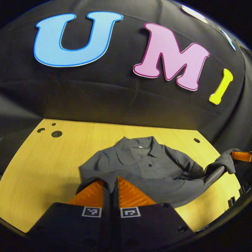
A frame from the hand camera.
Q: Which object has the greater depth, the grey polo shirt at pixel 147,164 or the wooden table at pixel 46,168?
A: The more distant is the grey polo shirt.
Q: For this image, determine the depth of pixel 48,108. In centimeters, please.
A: Maybe 46.2 cm.
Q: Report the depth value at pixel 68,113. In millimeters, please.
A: 516 mm.
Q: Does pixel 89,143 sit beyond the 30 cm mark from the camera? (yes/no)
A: yes
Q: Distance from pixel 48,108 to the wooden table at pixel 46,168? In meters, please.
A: Estimated: 0.349 m.
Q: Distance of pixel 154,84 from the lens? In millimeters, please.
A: 446 mm.
